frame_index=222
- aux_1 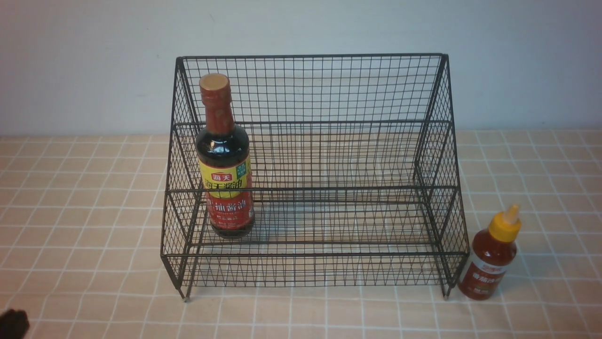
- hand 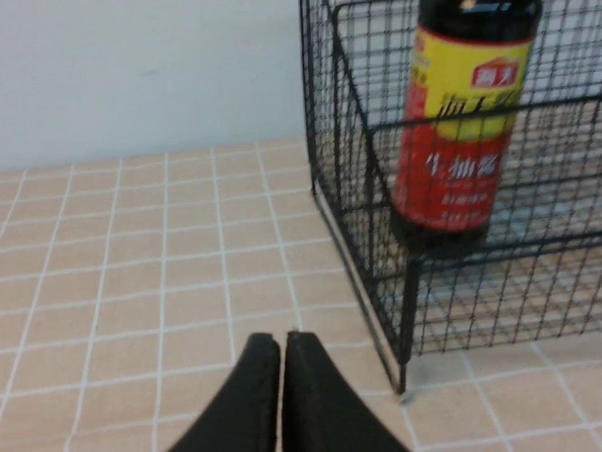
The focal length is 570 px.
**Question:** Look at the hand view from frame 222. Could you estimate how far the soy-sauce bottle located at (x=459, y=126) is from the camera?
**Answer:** I'd say 314 mm.

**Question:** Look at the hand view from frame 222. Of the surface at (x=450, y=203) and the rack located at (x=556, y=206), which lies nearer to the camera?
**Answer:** The surface at (x=450, y=203), I think.

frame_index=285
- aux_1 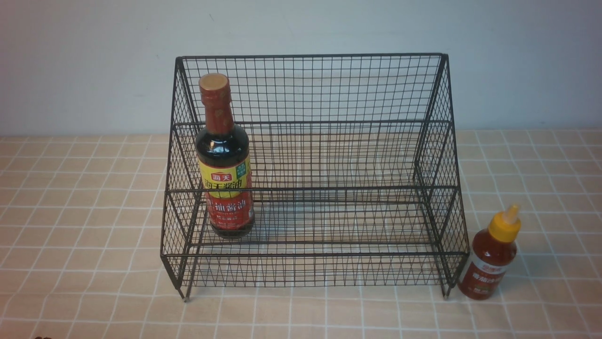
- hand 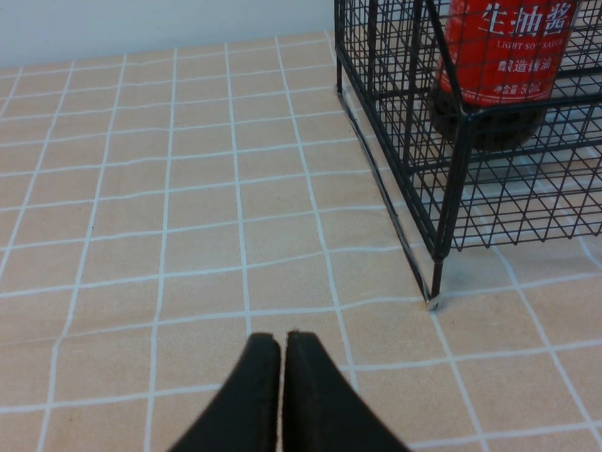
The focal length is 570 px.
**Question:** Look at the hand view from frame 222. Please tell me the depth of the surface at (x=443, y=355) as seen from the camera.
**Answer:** Around 365 mm.

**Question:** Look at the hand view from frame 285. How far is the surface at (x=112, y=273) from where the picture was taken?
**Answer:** It's 323 mm away.

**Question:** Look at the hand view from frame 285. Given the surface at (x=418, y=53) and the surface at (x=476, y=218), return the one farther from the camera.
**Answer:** The surface at (x=476, y=218) is further.

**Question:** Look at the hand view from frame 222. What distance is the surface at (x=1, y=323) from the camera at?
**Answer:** 396 mm from the camera.

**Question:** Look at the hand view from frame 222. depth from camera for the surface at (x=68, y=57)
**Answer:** That's 525 mm.

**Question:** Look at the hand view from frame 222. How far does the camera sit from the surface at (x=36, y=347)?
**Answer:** Roughly 376 mm from the viewpoint.

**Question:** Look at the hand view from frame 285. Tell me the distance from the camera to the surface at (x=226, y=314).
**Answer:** Close to 300 mm.

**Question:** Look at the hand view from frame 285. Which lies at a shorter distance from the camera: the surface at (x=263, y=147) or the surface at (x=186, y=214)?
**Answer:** That would be the surface at (x=186, y=214).

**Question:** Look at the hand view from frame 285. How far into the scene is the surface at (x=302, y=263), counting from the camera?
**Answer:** Looks like 327 mm.

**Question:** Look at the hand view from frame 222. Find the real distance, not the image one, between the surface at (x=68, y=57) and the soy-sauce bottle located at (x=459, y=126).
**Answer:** The distance is about 384 mm.

